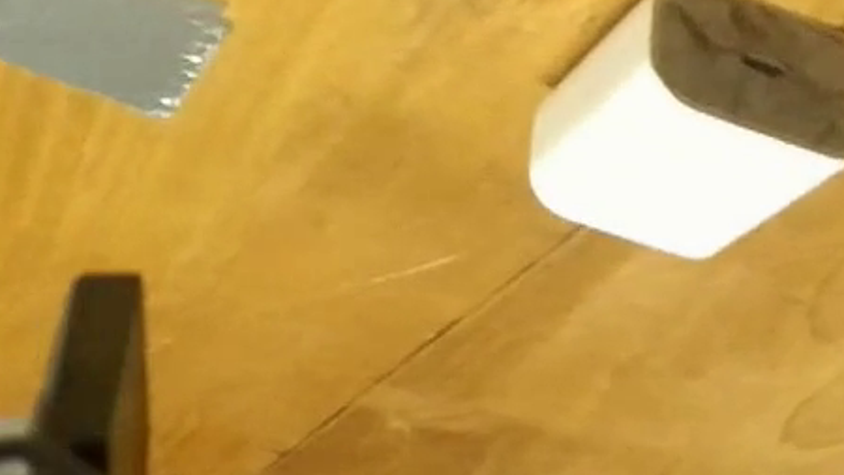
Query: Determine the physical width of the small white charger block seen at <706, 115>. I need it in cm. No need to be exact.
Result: The width of the small white charger block seen at <706, 115> is 5 centimetres.
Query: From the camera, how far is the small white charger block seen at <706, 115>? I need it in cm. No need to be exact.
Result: The small white charger block seen at <706, 115> lies at roughly 22 centimetres from the camera.
